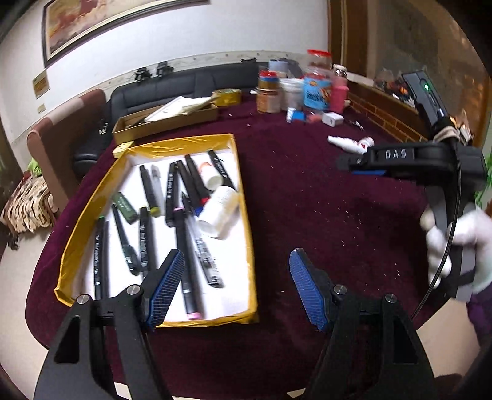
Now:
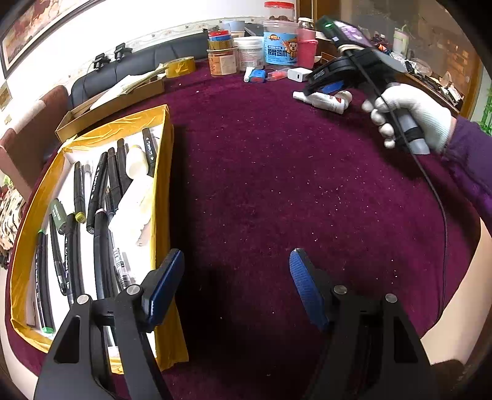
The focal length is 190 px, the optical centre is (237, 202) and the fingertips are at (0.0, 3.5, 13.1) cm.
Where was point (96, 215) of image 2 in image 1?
[175, 212]
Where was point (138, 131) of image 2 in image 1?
[204, 151]
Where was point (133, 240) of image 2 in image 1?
[212, 234]
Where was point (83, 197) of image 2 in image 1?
[155, 196]
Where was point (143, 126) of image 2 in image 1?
[209, 148]
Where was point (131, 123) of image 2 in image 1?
[197, 143]
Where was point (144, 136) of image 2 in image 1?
[210, 156]
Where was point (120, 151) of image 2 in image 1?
[190, 165]
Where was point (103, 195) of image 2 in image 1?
[178, 197]
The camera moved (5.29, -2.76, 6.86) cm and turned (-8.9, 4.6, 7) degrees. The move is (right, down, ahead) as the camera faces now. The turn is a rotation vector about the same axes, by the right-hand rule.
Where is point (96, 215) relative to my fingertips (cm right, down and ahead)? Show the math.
In image 1: (175, 212)
Lens distortion: too large to triangulate
Depth ≈ 16.5 cm
Right of the camera ≈ -15.3 cm
Down from the camera ≈ 1.4 cm
From the fingertips = (right, down, depth) - fingertips = (-15.3, 1.4, 16.5) - (0.0, 3.5, 13.1) = (-15.3, -2.1, 3.4) cm
Would closing now pinch that exact spot? no
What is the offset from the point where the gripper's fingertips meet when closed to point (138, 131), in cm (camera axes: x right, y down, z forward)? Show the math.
In image 1: (204, 151)
Lens distortion: too large to triangulate
Depth ≈ 26.6 cm
Right of the camera ≈ -16.1 cm
Down from the camera ≈ -11.6 cm
From the fingertips = (right, down, depth) - fingertips = (-16.1, -11.6, 26.6) - (0.0, 3.5, 13.1) = (-16.1, -15.1, 13.5) cm
Would closing now pinch that exact spot? no
